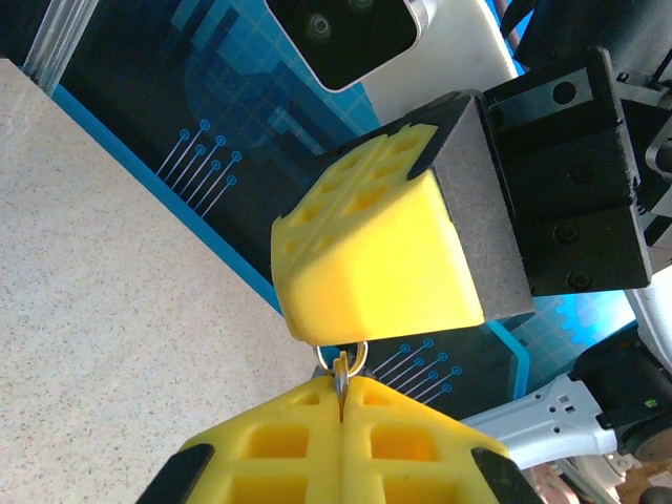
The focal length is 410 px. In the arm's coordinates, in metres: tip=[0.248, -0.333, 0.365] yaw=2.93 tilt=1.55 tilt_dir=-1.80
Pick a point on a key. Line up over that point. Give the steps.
Key: pixel (341, 380)
Spot straight below the gripper: (341, 401)
Gap right in the image ≈ -0.007 m
Gap up in the image ≈ -0.005 m, ignoring height (the point only appears above the landing spot because of the viewpoint)
Image right, in the arm's axes = (cos(yaw), sin(yaw)) = (cos(2.93), sin(2.93)) = (-0.978, 0.210)
Image up, in the arm's axes = (-sin(yaw), cos(yaw)) = (-0.210, -0.978)
Move = gap right × image right + gap up × image up = -0.007 × (-0.978, 0.210) + (-0.005) × (-0.210, -0.978) = (0.008, 0.003) m
New position = tip + move = (0.248, -0.333) + (0.008, 0.003) = (0.256, -0.330) m
Distance to move = √(0.008² + 0.003²) = 0.009 m
Lined up already (within 0.02 m)? 0.009 < 0.02, so yes
